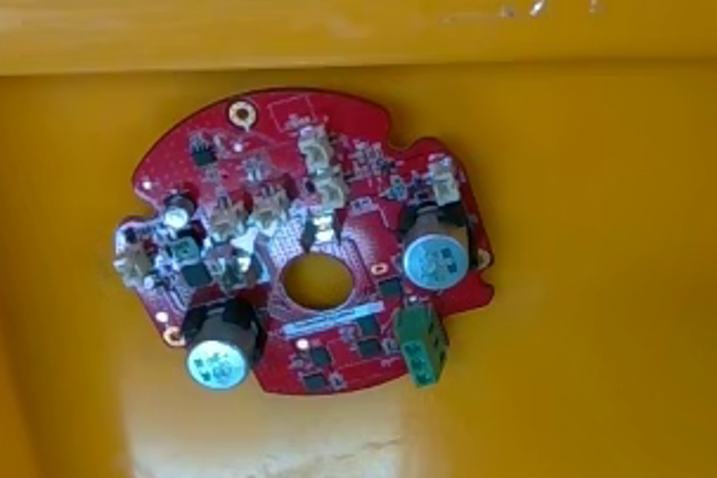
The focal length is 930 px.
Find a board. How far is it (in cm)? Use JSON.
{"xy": [301, 252], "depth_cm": 23.6}
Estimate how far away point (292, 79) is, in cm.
22.3
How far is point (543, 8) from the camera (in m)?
0.161
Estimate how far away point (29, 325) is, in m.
0.256
